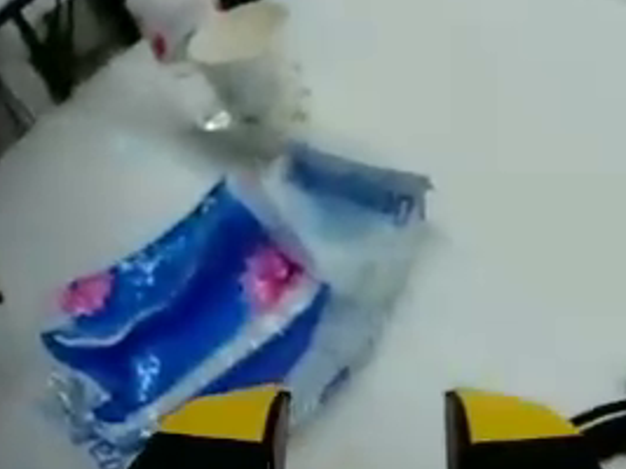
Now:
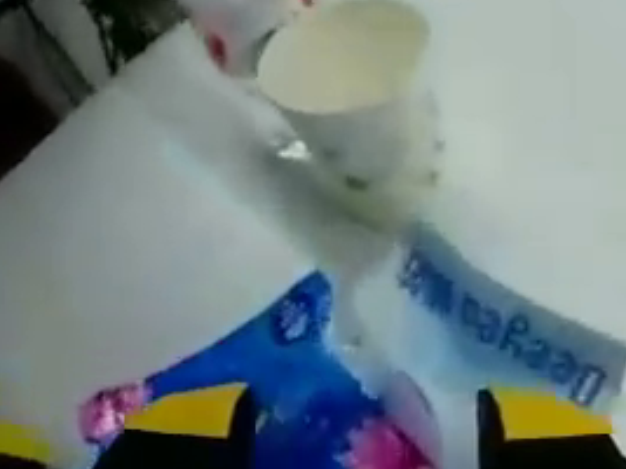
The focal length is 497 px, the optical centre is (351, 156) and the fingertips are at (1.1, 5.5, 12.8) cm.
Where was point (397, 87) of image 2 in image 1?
[268, 43]
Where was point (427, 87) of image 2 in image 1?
[298, 57]
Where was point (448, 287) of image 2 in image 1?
[312, 170]
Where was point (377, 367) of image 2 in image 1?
[267, 220]
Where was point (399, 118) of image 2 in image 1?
[272, 65]
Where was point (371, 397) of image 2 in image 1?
[259, 224]
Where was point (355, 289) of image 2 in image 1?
[253, 186]
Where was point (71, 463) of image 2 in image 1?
[38, 353]
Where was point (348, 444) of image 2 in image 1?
[246, 265]
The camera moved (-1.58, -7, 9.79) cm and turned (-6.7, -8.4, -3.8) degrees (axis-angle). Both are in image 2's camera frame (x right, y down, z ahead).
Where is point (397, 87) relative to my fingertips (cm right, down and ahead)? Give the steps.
In image 1: (268, 43)
Lens distortion: small
Corrected for the turn = (268, 43) rotated by (6.7, 8.4, 3.8) degrees = (350, -21)
Parallax in y = -21 - 87 = -108 px
Pixels from centre = -21 - 156 = -177 px
Depth = (focal length * move down - pixels from centre * move ahead) / parallax = (497 * (-7) - (-177) * 9.79) / (-108) = (-3479 - (-1732.83)) / (-108) = -1746.17 / (-108) = 16.2 cm
Right of the camera = (x - centre x) * depth / focal length = (397 - 351) * 16.2 / 497 = 1.5 cm
Down from the camera = (y - centre y) * depth / focal length = (87 - 156) * 16.2 / 497 = -2.2 cm
Offset = (right, down, depth) - fingertips = (1.5, -2.2, 16.2) - (1.1, 5.5, 12.8) = (0.4, -7.7, 3.4) cm
Would closing now pinch that exact spot? no
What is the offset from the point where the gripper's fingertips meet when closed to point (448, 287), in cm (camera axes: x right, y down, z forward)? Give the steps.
In image 1: (312, 170)
Lens distortion: small
Corrected for the turn = (312, 170) rotated by (6.7, 8.4, 3.8) degrees = (386, 112)
Parallax in y = 112 - 287 = -175 px
Pixels from centre = 112 - 156 = -44 px
Depth = (focal length * move down - pixels from centre * move ahead) / parallax = (497 * (-7) - (-44) * 9.79) / (-175) = (-3479 - (-430.76)) / (-175) = -3048.24 / (-175) = 17.4 cm
Right of the camera ~ 3.5 cm
Down from the camera ~ 4.8 cm
Offset = (right, down, depth) - fingertips = (3.5, 4.8, 17.4) - (1.1, 5.5, 12.8) = (2.4, -0.7, 4.6) cm
Would closing now pinch that exact spot? no
